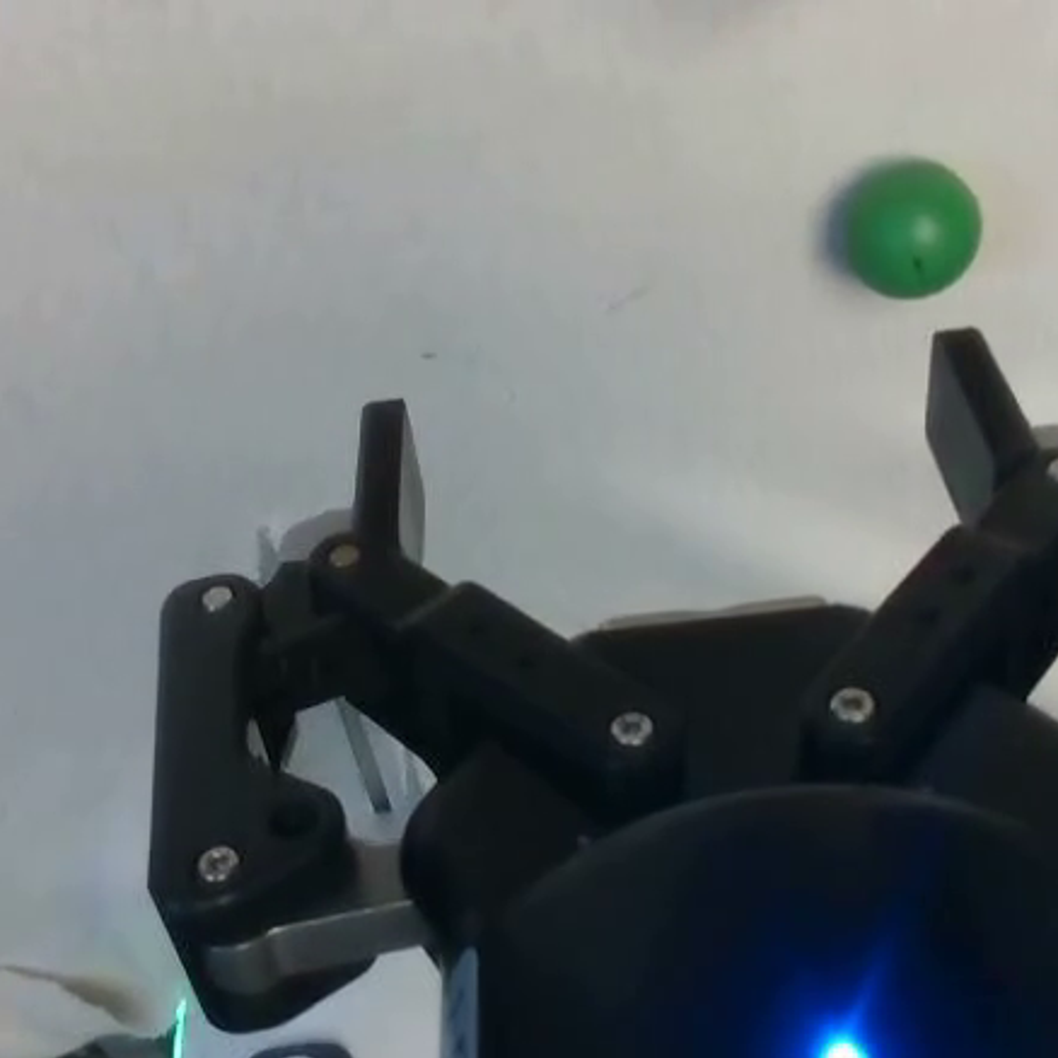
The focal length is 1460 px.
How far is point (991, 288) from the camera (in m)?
0.517
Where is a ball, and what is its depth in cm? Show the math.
Position in the image: (909, 230)
Opposite edges: (824, 228), (981, 228)
Apparent span = 981 - 824 = 157 px
Actual span: about 5.4 cm
Distance = focal length * actual span / apparent span = 1460 * 5.4 / 157 = 50.2 cm
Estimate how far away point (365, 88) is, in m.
0.468
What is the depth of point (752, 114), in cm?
47.6
